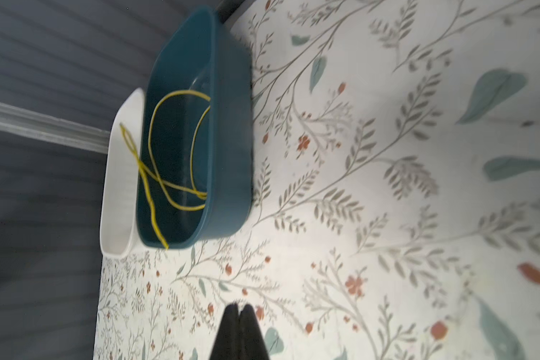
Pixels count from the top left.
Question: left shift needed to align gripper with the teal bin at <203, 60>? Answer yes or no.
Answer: Yes.

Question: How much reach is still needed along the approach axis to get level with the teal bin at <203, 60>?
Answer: About 30.4 cm.

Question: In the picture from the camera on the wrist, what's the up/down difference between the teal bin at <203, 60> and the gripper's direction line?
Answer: 7.5 cm up.

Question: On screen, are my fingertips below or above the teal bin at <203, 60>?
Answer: Below.

